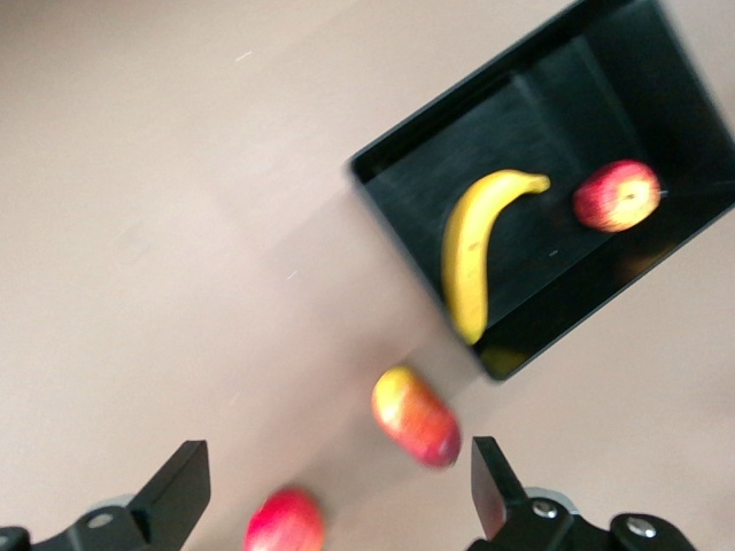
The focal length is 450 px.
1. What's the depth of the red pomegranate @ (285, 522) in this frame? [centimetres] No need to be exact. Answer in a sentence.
The red pomegranate @ (285, 522) lies at roughly 44 cm from the camera.
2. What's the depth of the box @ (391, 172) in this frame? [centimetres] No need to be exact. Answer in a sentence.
The box @ (391, 172) lies at roughly 47 cm from the camera.
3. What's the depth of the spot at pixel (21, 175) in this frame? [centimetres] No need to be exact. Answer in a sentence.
The spot at pixel (21, 175) lies at roughly 42 cm from the camera.
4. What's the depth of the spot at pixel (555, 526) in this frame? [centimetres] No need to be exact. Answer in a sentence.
The spot at pixel (555, 526) lies at roughly 10 cm from the camera.
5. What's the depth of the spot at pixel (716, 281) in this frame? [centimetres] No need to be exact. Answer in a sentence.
The spot at pixel (716, 281) lies at roughly 54 cm from the camera.
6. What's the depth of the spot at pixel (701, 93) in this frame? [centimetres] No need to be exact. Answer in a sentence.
The spot at pixel (701, 93) lies at roughly 42 cm from the camera.
